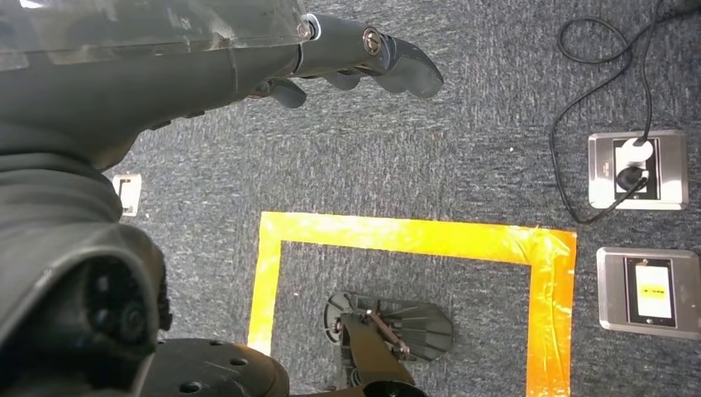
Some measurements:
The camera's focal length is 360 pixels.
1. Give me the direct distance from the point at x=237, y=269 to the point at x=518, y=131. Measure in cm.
roughly 66.4 cm
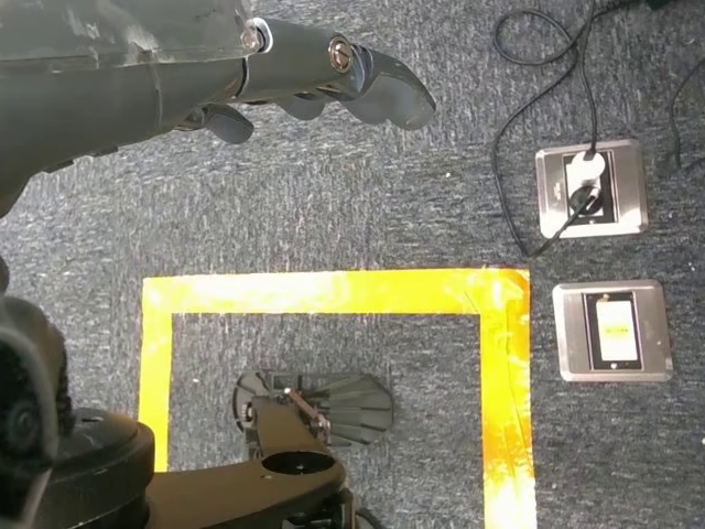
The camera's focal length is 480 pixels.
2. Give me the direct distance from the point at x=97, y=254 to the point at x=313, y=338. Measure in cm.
roughly 45.8 cm
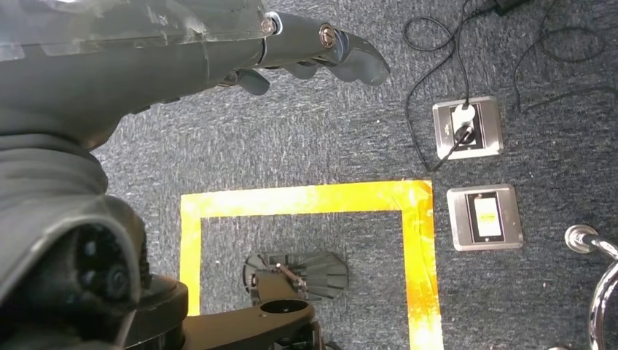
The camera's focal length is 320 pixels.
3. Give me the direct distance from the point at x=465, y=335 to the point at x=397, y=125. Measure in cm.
roughly 43.5 cm
